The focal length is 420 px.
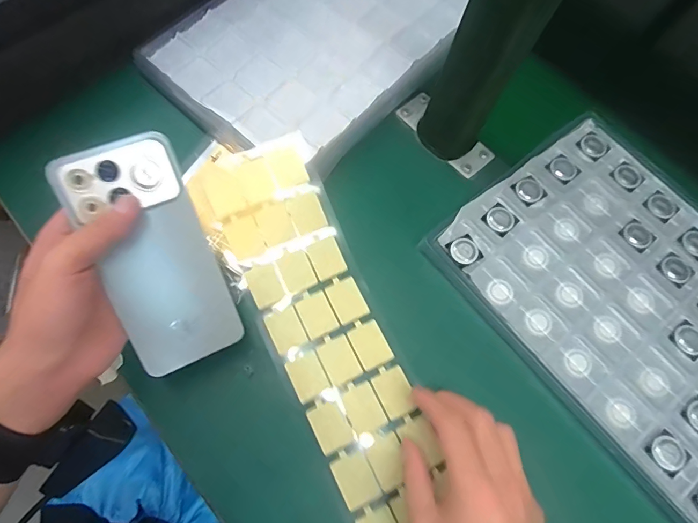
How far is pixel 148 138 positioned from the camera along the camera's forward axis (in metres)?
0.251

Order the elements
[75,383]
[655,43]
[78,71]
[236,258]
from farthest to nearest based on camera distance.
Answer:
[655,43] → [78,71] → [236,258] → [75,383]

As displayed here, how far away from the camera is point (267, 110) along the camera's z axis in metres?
0.384

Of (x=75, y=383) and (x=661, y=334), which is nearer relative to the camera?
(x=75, y=383)

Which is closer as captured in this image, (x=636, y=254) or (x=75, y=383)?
(x=75, y=383)

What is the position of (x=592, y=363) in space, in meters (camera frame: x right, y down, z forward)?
(0.195, 0.083, 0.356)

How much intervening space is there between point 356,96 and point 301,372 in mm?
256

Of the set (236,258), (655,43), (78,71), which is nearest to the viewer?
(236,258)

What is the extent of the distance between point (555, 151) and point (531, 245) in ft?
0.342

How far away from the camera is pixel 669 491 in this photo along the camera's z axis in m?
0.327

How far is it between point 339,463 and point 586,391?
0.670ft

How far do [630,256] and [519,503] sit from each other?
24.5 cm

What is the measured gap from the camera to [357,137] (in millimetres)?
395

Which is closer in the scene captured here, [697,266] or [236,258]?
[236,258]

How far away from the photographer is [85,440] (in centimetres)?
26.1

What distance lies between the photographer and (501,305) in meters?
0.366

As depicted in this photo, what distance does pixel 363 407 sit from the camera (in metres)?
0.333

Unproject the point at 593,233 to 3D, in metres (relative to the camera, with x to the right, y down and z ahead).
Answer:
(0.217, -0.025, 0.395)

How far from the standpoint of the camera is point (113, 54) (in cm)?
38.8

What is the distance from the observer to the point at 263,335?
0.341 metres

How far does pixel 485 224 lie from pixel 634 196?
14.9cm

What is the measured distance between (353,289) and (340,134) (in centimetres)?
14.2

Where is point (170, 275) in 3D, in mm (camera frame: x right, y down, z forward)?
(-126, 10, 282)
